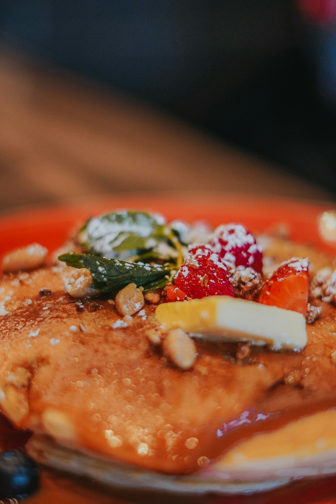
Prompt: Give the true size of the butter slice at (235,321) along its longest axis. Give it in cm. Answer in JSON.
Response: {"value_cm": 5}

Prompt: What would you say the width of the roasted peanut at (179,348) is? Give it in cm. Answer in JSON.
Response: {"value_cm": 1}

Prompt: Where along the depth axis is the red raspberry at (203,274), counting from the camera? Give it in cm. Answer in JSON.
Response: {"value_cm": 20}

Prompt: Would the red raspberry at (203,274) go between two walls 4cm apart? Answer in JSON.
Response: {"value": true}

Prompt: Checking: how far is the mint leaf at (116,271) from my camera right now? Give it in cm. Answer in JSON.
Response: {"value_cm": 21}

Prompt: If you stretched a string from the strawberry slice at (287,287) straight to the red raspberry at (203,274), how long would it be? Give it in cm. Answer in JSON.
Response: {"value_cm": 3}

